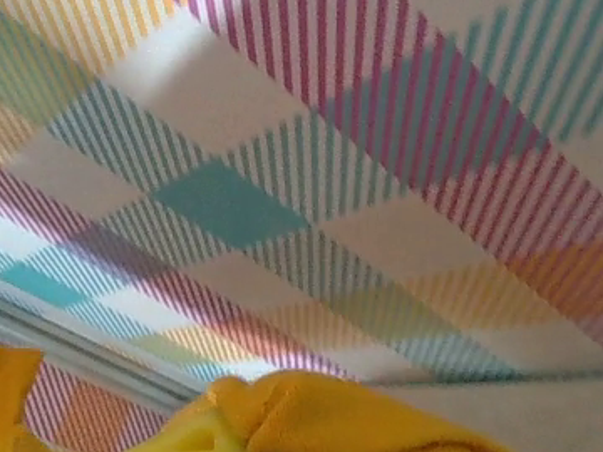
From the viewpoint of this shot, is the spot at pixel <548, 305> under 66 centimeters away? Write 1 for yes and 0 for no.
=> 1
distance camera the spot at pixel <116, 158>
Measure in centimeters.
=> It's 44.0 centimeters away.
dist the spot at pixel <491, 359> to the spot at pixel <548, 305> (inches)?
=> Approximately 4.6 inches.
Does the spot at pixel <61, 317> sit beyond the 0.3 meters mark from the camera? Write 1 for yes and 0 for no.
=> 1
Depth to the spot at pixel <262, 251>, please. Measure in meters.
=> That's 0.512 meters.
